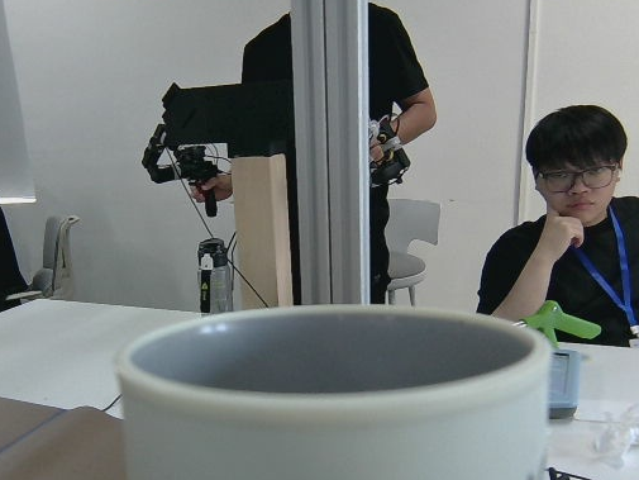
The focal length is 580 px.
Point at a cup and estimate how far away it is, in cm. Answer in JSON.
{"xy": [342, 448], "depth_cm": 8.8}
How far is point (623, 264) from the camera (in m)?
1.294
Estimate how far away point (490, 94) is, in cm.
221.9
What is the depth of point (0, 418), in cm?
79.1
